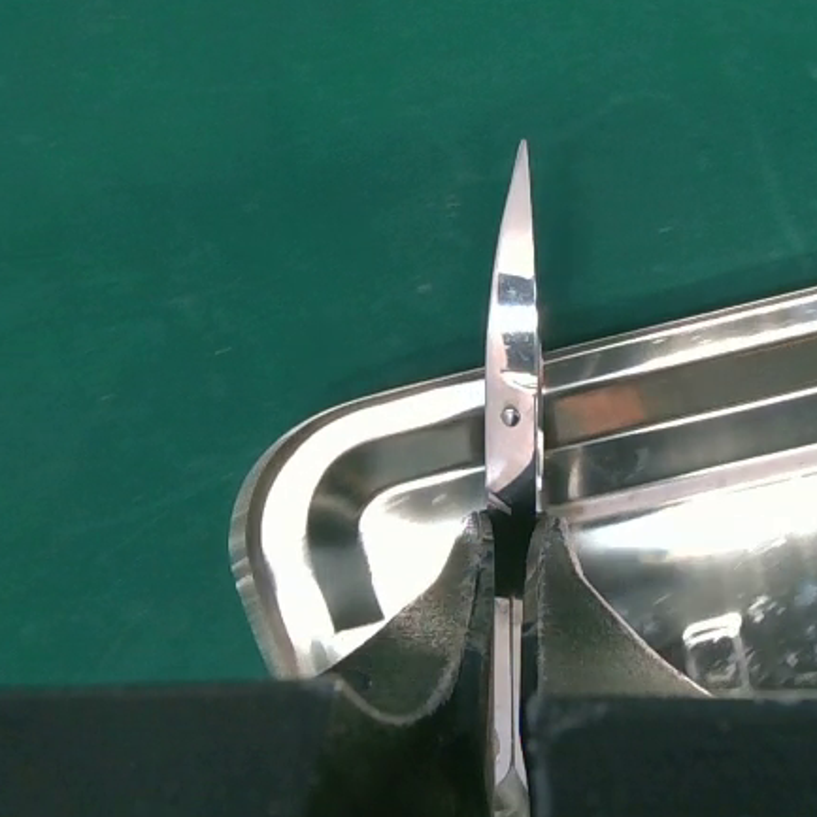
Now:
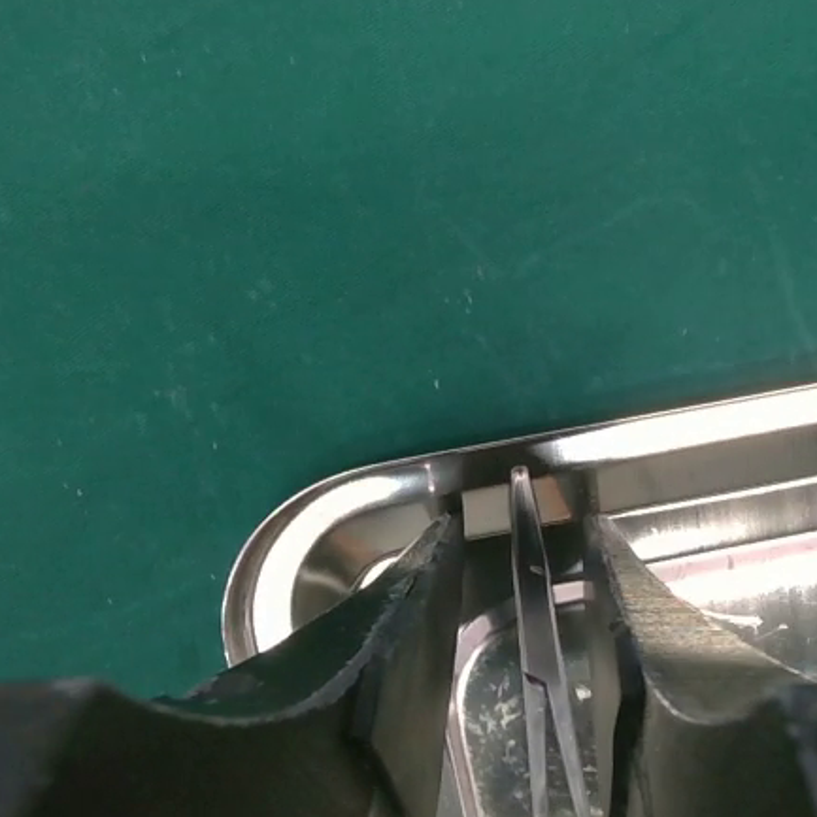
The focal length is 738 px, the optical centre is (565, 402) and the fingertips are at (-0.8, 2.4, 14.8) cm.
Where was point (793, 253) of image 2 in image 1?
[776, 146]
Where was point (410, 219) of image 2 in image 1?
[392, 127]
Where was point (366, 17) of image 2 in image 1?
out of view
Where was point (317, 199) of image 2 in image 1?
[305, 112]
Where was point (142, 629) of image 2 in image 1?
[165, 524]
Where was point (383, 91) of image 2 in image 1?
[362, 2]
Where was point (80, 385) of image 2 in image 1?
[104, 295]
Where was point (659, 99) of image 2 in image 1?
out of view
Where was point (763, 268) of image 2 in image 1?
[744, 163]
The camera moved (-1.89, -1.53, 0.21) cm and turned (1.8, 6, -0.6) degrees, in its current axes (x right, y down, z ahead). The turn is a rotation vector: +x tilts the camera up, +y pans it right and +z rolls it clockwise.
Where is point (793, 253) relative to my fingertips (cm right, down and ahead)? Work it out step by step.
Same point in image 1: (776, 146)
Lens distortion: small
Without the rotation = (776, 146) rotated by (-1.8, -6, 0.6) degrees = (695, 179)
Disparity in x = 695 - 793 = -98 px
Pixels from centre = 695 - 565 = 130 px
Depth = (focal length * move right - pixels from centre * move ahead) / disparity = (738 * (-1.89) - 130 * 0.21) / (-98) = (-1394.82 - 27.3) / (-98) = -1422.12 / (-98) = 14.5 cm
Right of the camera = (x - centre x) * depth / focal length = (793 - 565) * 14.5 / 738 = 4.5 cm
Down from the camera = (y - centre y) * depth / focal length = (253 - 402) * 14.5 / 738 = -2.9 cm
Offset = (right, down, depth) - fingertips = (4.5, -2.9, 14.5) - (-0.8, 2.4, 14.8) = (5.3, -5.3, -0.3) cm
If I closed now, would that point be between the fingertips? no
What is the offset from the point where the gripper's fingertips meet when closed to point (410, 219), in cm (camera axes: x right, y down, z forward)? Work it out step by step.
Same point in image 1: (392, 127)
Lens distortion: small
Without the rotation = (392, 127) rotated by (-1.8, -6, 0.6) degrees = (313, 143)
Disparity in x = 313 - 410 = -97 px
Pixels from centre = 313 - 565 = -252 px
Depth = (focal length * move right - pixels from centre * move ahead) / disparity = (738 * (-1.89) - (-252) * 0.21) / (-97) = (-1394.82 - (-52.92)) / (-97) = -1341.9 / (-97) = 13.8 cm
Right of the camera = (x - centre x) * depth / focal length = (410 - 565) * 13.8 / 738 = -2.9 cm
Down from the camera = (y - centre y) * depth / focal length = (219 - 402) * 13.8 / 738 = -3.4 cm
Offset = (right, down, depth) - fingertips = (-2.9, -3.4, 13.8) - (-0.8, 2.4, 14.8) = (-2.1, -5.8, -1.0) cm
If I closed now, would that point be between the fingertips? no
